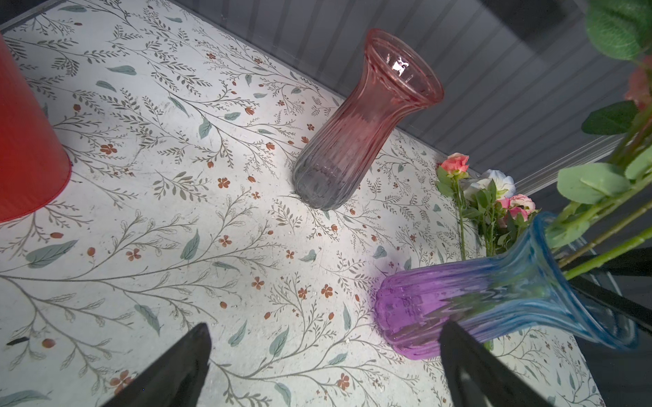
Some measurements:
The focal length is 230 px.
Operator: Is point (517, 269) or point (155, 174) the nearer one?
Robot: Pretty sure it's point (517, 269).
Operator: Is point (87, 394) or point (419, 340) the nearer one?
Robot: Pretty sure it's point (87, 394).
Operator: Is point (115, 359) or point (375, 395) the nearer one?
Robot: Pretty sure it's point (115, 359).
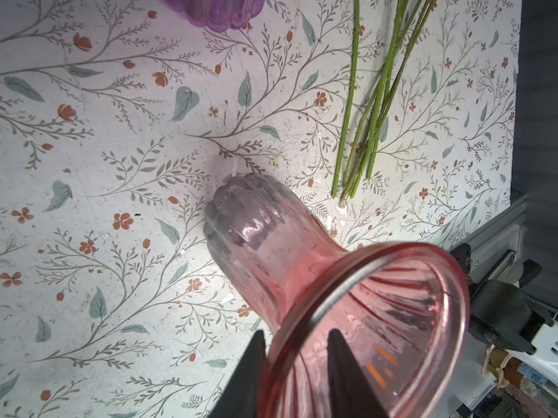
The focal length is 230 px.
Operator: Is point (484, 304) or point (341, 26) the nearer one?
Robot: Pretty sure it's point (341, 26).
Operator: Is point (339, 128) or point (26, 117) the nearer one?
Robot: Pretty sure it's point (26, 117).
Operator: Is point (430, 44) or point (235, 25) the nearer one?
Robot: Pretty sure it's point (235, 25).
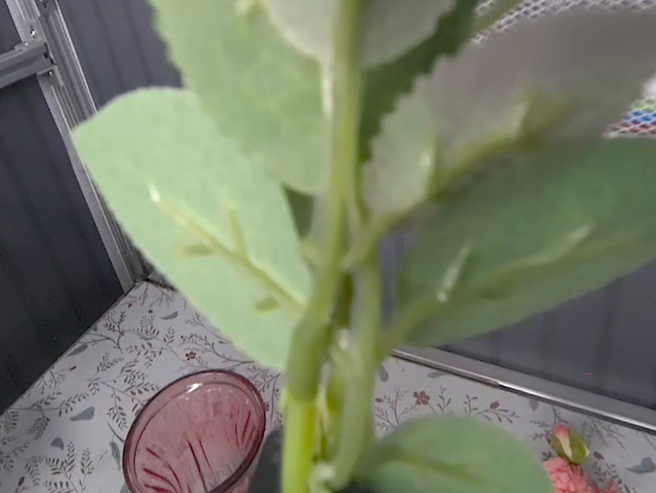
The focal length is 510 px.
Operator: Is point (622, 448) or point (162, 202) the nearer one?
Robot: Pretty sure it's point (162, 202).
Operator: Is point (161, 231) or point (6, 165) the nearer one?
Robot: Pretty sure it's point (161, 231).
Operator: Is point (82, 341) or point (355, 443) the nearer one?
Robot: Pretty sure it's point (355, 443).
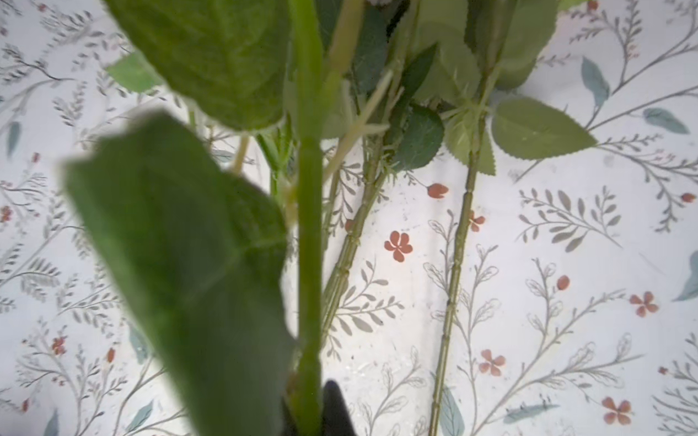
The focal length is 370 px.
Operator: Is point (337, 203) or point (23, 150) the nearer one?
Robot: Pretty sure it's point (337, 203).
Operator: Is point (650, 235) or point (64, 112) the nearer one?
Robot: Pretty sure it's point (650, 235).
